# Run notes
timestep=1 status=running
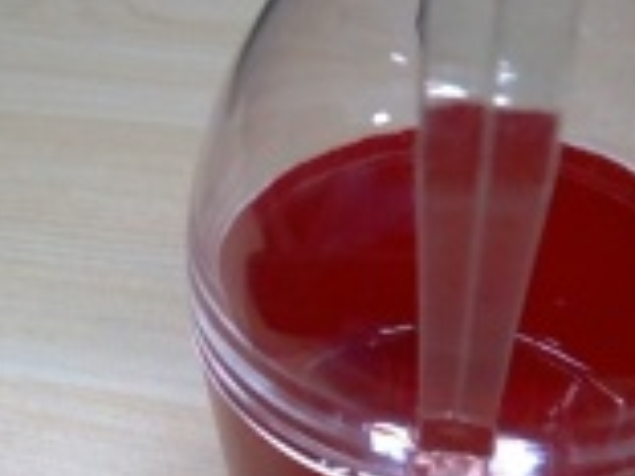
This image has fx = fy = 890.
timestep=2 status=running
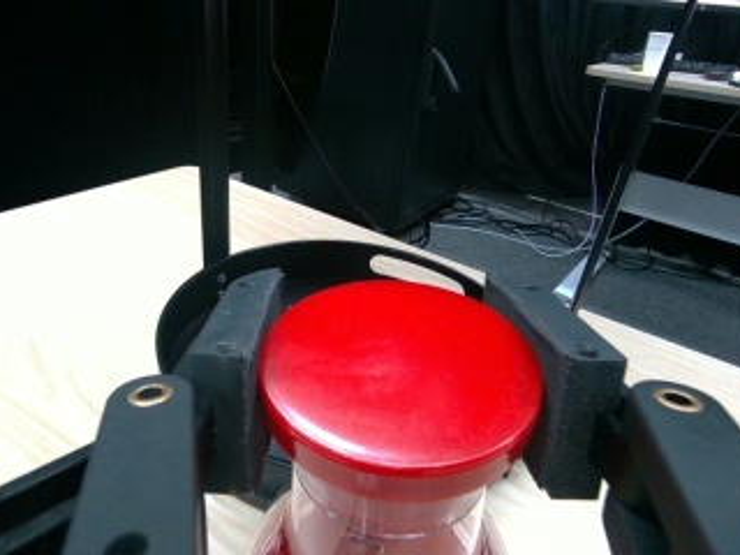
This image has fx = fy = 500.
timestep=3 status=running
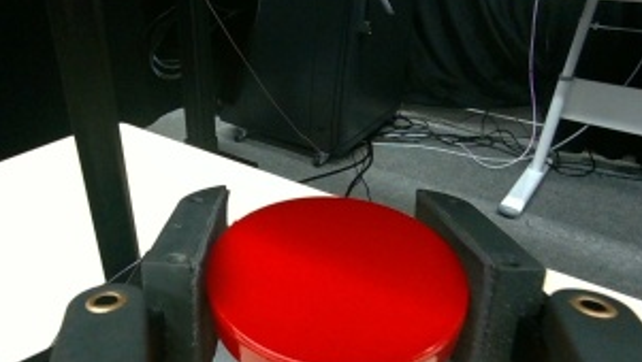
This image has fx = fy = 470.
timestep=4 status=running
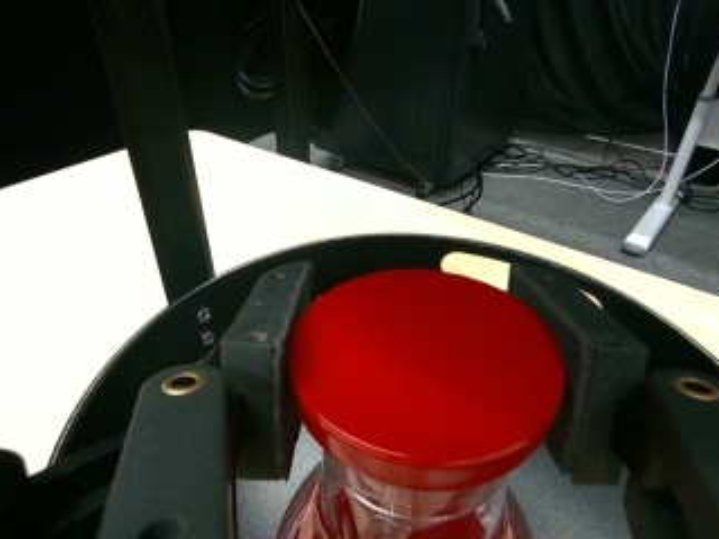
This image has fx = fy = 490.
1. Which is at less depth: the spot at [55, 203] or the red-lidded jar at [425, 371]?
the red-lidded jar at [425, 371]
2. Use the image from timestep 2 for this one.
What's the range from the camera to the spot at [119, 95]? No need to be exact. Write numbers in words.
one thousand three hundred twenty-one millimetres
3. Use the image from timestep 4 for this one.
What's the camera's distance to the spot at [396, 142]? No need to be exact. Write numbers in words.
one thousand six hundred forty-seven millimetres
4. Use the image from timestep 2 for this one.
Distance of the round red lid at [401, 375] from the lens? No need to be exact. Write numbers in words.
seventy-five millimetres
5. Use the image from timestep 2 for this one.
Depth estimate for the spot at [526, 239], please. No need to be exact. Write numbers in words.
two thousand one hundred thirty-two millimetres
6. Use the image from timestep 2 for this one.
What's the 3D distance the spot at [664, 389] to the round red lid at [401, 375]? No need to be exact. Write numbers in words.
thirty-five millimetres
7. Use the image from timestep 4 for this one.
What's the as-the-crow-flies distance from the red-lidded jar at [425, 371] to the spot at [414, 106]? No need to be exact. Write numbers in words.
one thousand five hundred seventy millimetres
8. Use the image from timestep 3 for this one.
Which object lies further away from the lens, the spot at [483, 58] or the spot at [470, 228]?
the spot at [483, 58]
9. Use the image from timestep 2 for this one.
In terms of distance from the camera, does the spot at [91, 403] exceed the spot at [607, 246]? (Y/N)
N
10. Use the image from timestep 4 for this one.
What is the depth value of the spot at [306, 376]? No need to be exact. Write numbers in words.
seventy-three millimetres
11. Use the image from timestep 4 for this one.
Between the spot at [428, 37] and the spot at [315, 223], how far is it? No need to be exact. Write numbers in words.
one thousand two hundred thirty-three millimetres
